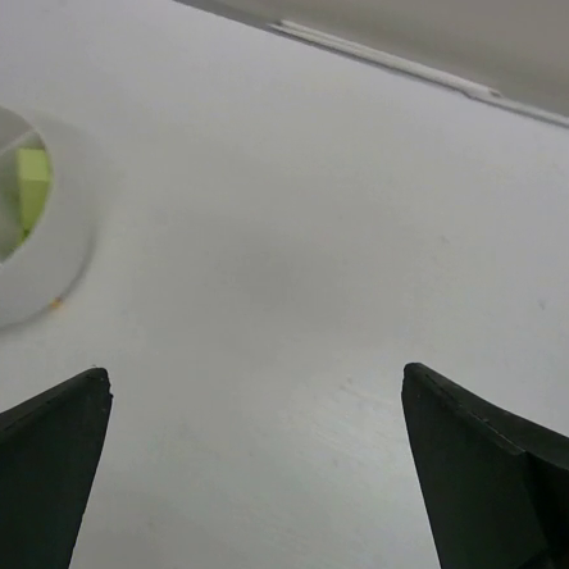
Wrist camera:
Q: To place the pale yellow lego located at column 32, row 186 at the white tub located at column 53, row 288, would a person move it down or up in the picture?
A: Down
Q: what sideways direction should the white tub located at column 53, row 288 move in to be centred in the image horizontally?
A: Right
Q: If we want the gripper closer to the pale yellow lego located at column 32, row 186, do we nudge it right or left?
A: Left
